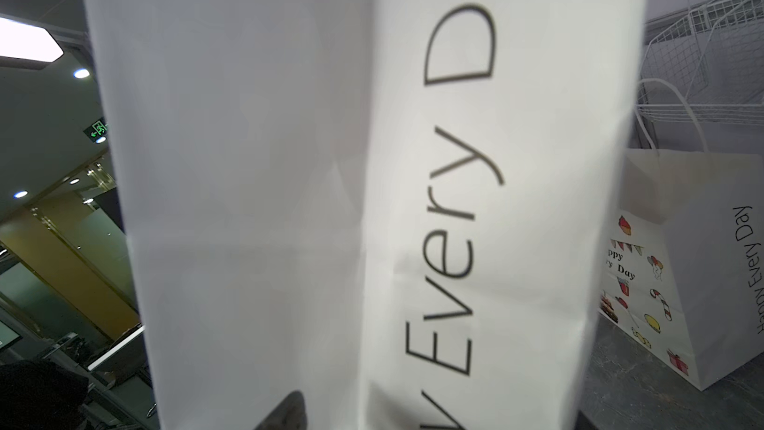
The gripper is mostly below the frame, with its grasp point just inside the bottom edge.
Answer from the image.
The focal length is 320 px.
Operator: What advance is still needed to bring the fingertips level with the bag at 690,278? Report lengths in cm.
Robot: 25.9 centimetres.
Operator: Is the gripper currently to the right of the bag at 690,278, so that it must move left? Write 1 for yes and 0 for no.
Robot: 0
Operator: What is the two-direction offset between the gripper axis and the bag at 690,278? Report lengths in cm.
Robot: 32.2 centimetres right / 13.0 centimetres down.
